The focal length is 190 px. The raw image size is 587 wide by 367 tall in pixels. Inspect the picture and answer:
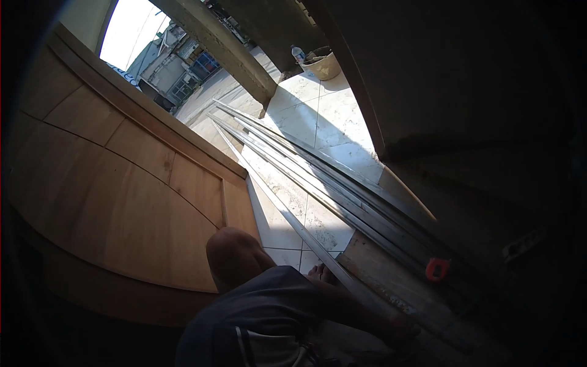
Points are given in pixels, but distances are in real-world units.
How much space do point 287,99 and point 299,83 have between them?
0.715 ft

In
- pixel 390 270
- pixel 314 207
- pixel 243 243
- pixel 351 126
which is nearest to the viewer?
pixel 243 243

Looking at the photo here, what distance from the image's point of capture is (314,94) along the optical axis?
4.138ft

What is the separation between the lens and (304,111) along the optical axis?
1240mm

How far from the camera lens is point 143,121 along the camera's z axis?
1.823ft

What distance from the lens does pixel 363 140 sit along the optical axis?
0.833 metres

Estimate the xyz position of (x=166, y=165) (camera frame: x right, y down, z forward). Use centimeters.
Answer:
(-50.4, -7.5, 60.4)

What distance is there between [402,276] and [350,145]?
62.5 centimetres

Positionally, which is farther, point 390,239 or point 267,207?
point 267,207

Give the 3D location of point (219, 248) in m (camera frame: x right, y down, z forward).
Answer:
(-0.171, 0.146, 0.384)

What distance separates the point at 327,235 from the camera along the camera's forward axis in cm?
72.3

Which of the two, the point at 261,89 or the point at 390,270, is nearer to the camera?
the point at 390,270

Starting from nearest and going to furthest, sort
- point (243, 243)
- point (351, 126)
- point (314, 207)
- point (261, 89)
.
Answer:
point (243, 243) < point (314, 207) < point (351, 126) < point (261, 89)

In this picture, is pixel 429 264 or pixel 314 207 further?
pixel 314 207

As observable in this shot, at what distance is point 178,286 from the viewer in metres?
0.380

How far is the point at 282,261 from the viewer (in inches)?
30.31

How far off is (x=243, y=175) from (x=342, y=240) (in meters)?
0.741

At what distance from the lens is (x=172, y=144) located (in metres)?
0.688

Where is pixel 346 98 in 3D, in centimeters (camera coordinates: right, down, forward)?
(31.8, -54.0, 106.7)

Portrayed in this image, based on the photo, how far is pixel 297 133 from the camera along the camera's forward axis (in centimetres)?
114.4

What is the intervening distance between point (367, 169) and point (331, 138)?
32.0cm

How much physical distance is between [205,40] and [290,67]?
1084 mm

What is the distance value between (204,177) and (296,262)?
55.5cm
